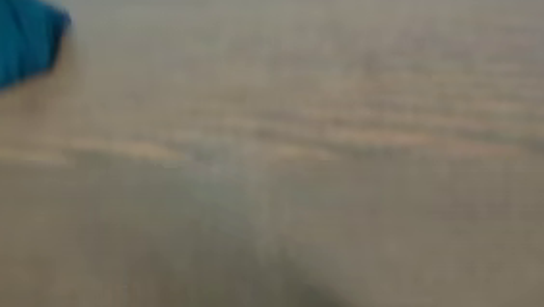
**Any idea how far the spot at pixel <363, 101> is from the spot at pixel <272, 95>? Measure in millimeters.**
48 mm.

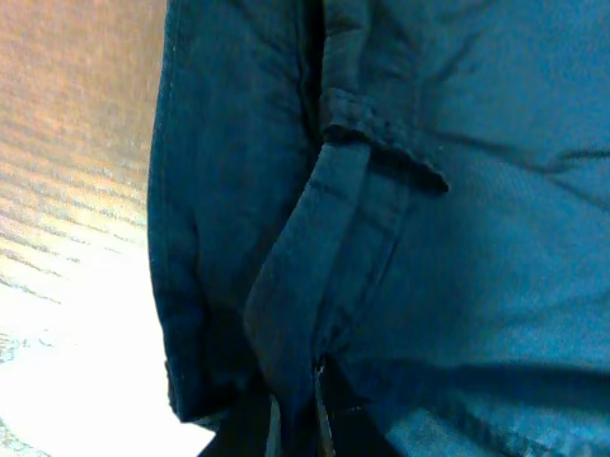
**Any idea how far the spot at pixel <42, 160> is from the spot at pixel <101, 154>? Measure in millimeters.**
21 mm.

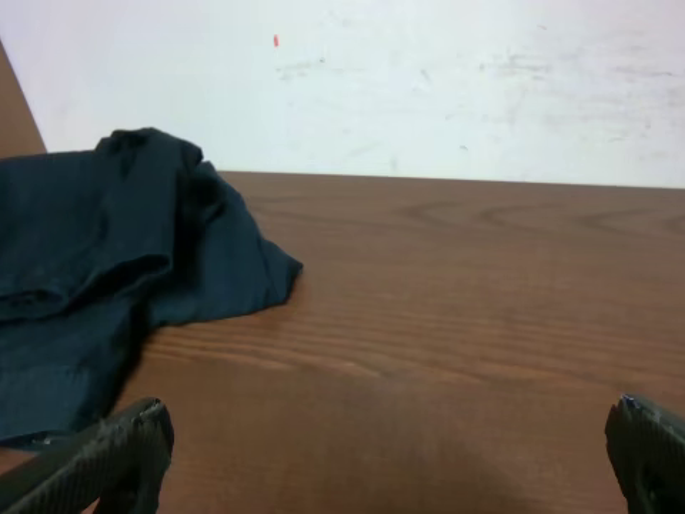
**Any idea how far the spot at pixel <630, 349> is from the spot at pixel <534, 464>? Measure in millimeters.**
136 mm.

